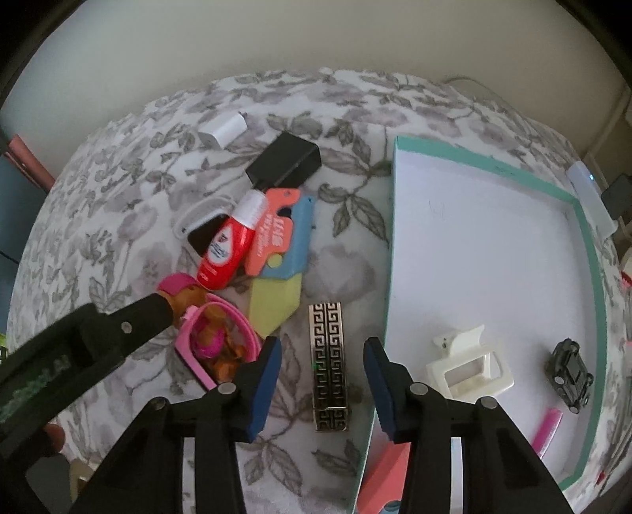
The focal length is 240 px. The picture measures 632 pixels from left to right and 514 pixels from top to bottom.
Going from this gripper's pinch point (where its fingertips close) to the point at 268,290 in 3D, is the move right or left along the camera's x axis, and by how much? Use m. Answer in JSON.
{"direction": "left", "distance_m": 0.034}

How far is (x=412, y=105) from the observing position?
227 millimetres

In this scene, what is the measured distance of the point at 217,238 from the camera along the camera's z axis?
0.500 feet

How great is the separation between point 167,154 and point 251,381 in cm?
30.7

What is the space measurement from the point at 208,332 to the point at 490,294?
19.3cm

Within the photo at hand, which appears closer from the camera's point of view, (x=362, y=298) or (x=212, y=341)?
(x=212, y=341)

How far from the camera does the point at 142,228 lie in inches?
7.89

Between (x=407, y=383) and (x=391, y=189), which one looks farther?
(x=391, y=189)

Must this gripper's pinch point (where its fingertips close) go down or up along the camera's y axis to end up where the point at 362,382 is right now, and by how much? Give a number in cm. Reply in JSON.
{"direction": "down", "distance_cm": 2.9}

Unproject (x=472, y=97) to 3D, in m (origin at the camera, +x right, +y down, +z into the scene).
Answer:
(0.232, -0.277, 0.238)

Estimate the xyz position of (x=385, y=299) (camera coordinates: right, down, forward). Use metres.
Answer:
(0.043, 0.014, 0.158)

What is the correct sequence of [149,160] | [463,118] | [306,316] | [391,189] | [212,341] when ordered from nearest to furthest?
[212,341] < [306,316] < [391,189] < [463,118] < [149,160]

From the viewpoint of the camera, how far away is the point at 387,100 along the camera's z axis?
0.762 ft

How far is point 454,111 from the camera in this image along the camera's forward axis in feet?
0.729

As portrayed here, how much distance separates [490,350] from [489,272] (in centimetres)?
6.7

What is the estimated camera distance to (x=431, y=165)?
18.1cm

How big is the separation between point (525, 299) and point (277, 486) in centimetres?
23.1

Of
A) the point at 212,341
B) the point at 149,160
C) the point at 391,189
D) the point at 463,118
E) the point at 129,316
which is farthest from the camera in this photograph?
the point at 149,160

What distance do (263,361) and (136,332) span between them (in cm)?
5.6

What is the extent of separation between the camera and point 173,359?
15.5 centimetres

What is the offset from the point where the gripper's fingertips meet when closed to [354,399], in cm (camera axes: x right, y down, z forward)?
(2.0, 4.0, 0.9)

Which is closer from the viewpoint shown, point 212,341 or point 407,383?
point 407,383

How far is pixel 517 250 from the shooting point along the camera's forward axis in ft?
0.509

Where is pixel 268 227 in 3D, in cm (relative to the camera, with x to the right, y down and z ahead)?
(-3.5, -3.5, 16.0)

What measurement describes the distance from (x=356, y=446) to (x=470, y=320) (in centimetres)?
11.3

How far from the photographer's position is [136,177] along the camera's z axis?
235 mm

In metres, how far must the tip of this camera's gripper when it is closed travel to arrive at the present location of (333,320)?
0.018
